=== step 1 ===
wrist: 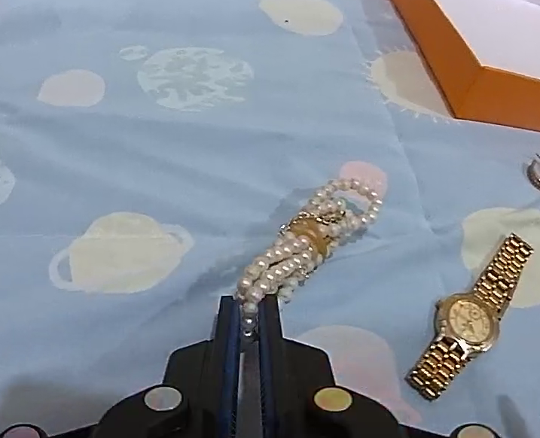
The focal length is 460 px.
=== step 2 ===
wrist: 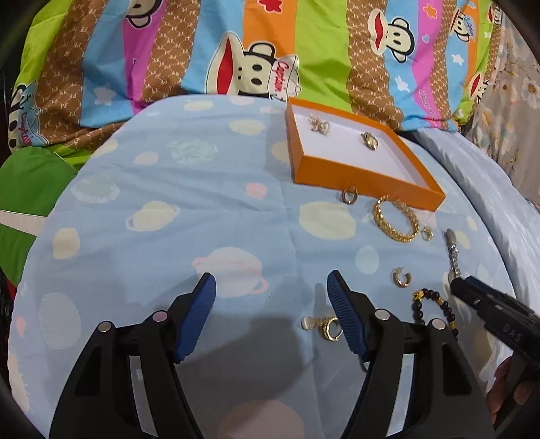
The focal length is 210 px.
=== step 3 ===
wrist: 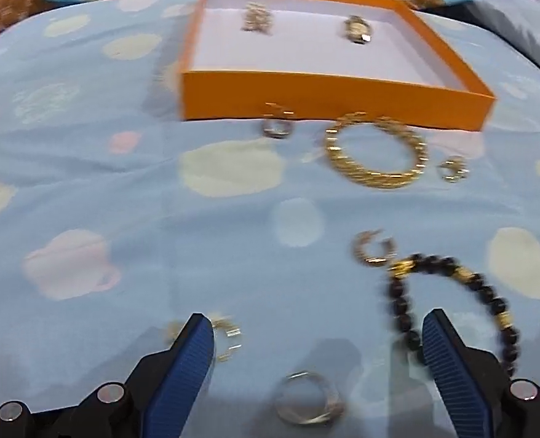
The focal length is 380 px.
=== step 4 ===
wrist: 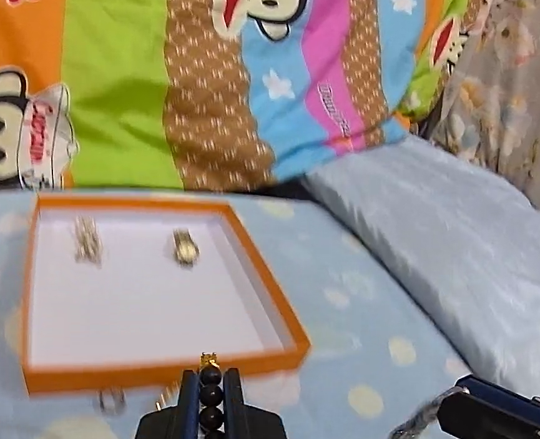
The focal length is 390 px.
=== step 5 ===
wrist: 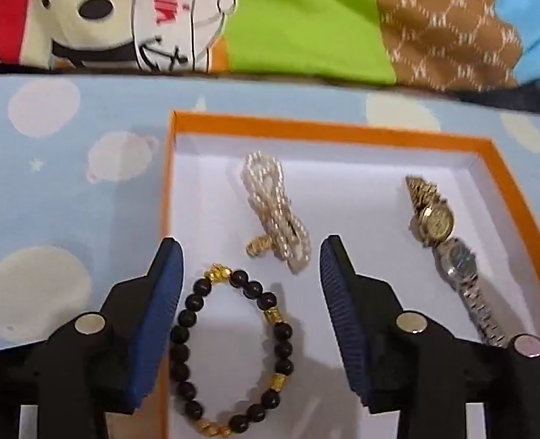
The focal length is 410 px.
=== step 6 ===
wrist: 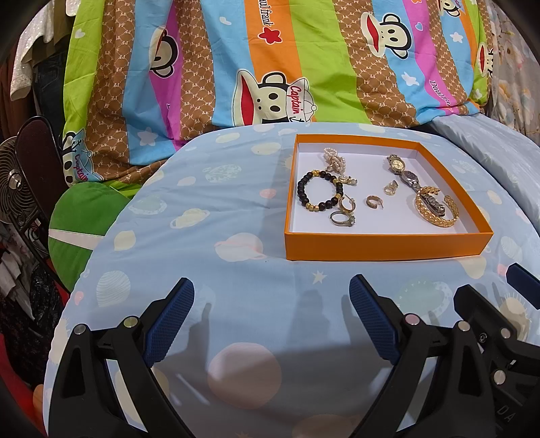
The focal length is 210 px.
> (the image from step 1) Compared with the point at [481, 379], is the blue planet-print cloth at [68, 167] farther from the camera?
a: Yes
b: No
a
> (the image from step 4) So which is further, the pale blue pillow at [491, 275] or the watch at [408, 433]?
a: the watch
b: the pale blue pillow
b
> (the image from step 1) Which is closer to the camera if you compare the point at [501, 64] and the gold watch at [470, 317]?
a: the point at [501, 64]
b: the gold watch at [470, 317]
b
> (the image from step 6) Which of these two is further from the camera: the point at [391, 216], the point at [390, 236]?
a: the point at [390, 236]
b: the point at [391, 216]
b
